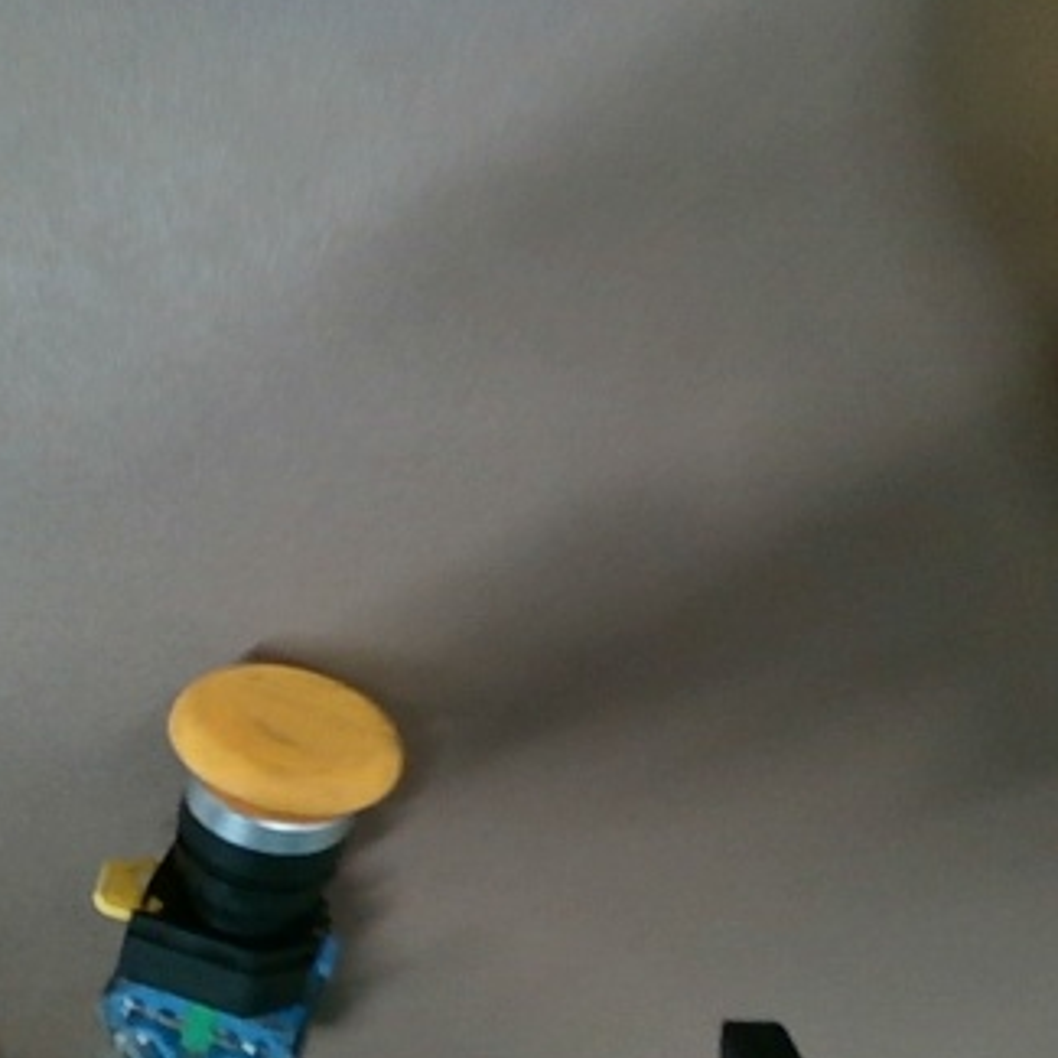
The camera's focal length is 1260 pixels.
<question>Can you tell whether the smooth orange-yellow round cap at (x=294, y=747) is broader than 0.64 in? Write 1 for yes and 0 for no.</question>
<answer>1</answer>
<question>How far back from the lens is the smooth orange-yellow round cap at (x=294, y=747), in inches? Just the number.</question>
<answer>8.2</answer>
